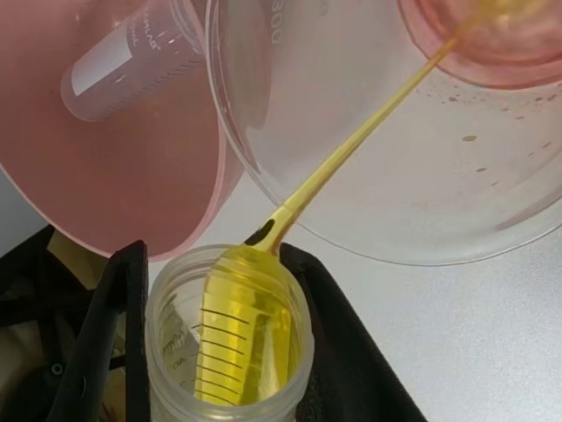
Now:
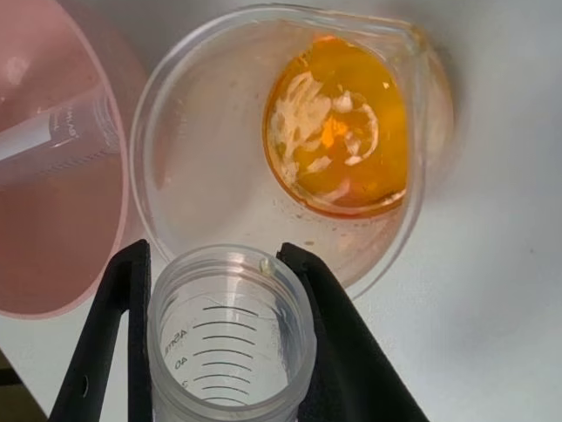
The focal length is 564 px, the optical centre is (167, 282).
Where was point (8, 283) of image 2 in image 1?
[119, 224]
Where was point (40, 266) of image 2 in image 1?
[151, 199]
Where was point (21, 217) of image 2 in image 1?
[124, 146]
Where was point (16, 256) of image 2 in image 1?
[124, 192]
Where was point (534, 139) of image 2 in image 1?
out of view
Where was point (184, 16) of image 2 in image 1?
out of view
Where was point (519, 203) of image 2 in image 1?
out of view
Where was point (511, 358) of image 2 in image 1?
out of view
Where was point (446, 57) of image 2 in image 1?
out of view
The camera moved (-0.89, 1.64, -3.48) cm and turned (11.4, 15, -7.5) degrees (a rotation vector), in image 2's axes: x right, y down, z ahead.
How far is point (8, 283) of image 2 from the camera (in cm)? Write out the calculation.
In image 1: (119, 224)
Lens distortion: small
Without the rotation = (119, 224) rotated by (-11.4, -15, 7.5) degrees = (-36, 321)
Parallax in x = -36 - 8 = -44 px
Pixels from centre = -36 - 167 = -203 px
Depth = (focal length * move right - pixels from centre * move ahead) / parallax = (564 * (-0.89) - (-203) * (-3.48)) / (-44) = (-501.96 - 706.44) / (-44) = -1208.4 / (-44) = 27.5 cm
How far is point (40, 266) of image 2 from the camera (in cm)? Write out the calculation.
In image 1: (151, 199)
Lens distortion: small
Without the rotation = (151, 199) rotated by (-11.4, -15, 7.5) degrees = (4, 300)
Parallax in x = 4 - 40 = -36 px
Pixels from centre = 4 - 167 = -163 px
Depth = (focal length * move right - pixels from centre * move ahead) / parallax = (564 * (-0.89) - (-163) * (-3.48)) / (-36) = (-501.96 - 567.24) / (-36) = -1069.2 / (-36) = 29.7 cm
